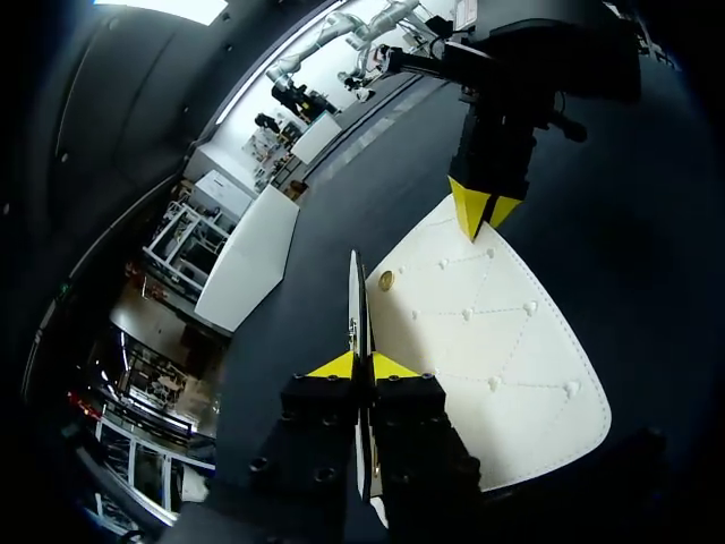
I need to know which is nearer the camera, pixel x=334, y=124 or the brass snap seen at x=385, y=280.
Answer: the brass snap seen at x=385, y=280
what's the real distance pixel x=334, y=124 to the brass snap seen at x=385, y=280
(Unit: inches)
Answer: approx. 57.0 inches
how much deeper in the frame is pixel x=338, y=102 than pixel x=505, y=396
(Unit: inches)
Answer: approx. 165.1 inches
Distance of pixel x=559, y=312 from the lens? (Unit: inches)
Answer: approx. 3.3 inches
